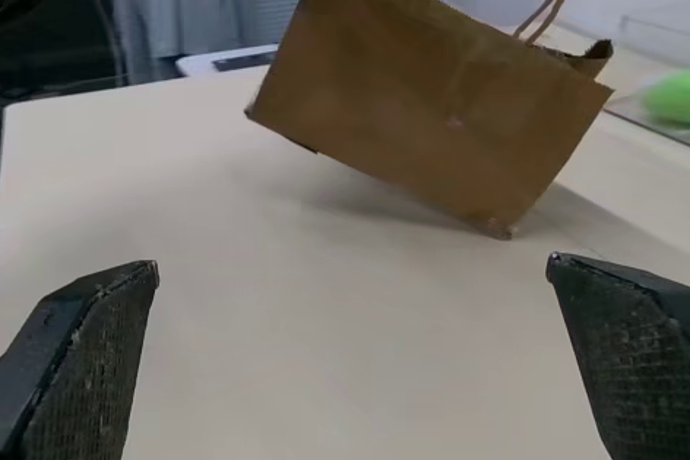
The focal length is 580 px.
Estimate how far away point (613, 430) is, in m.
0.082
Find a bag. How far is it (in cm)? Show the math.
Location: (455, 111)
Endpoints: (294, 16), (574, 150)
Size in pixels = sqrt((574 - 294)**2 + (150 - 16)**2) = 310 px
Real size ~ 19.8 cm
Distance from the camera = focal length * real size / size in pixels = 580 * 19.8 / 310 = 37.0 cm
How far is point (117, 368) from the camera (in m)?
0.083
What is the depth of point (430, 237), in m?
0.400
